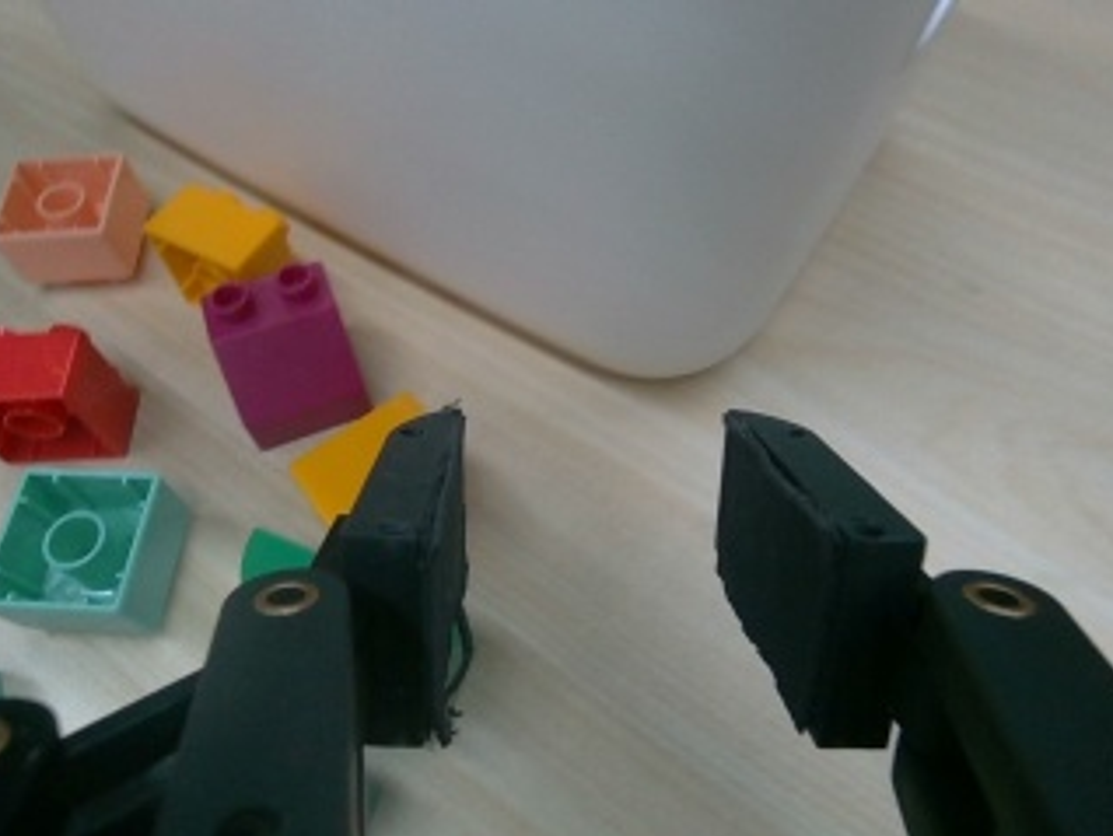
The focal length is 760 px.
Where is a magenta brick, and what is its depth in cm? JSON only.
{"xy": [285, 348], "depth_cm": 18.5}
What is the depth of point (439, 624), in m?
0.077
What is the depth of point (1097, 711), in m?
0.054
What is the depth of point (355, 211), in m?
0.204
